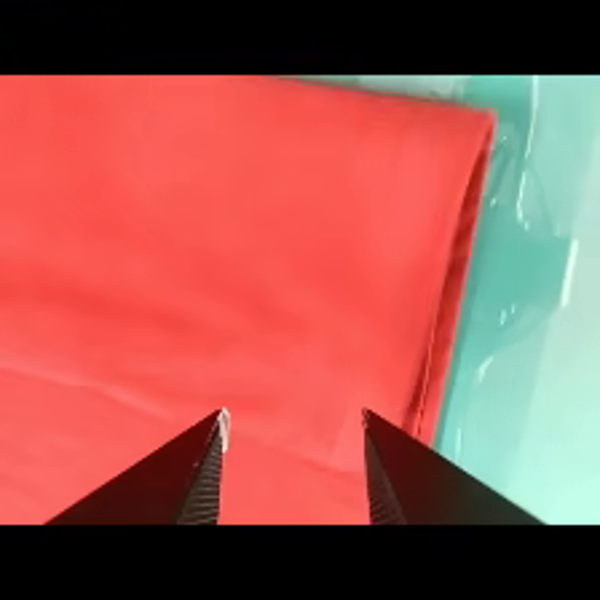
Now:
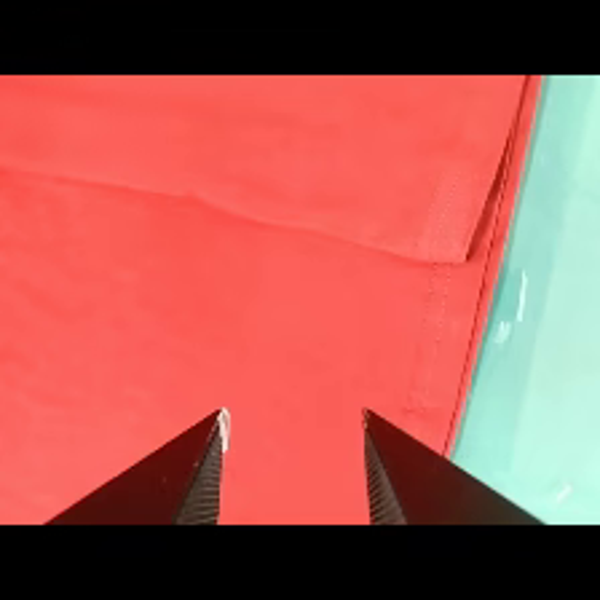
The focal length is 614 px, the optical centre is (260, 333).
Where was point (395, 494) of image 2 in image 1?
on the gripper
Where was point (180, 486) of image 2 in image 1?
on the gripper
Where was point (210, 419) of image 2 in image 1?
on the gripper
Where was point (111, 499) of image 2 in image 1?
on the gripper
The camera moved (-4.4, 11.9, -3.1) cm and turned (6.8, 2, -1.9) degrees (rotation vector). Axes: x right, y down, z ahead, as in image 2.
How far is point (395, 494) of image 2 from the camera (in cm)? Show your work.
Match in image 1: it moves with the camera, so can't triangulate
Depth ≈ 13.0 cm
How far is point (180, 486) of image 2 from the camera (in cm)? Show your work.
Match in image 1: it moves with the camera, so can't triangulate
Depth ≈ 12.4 cm
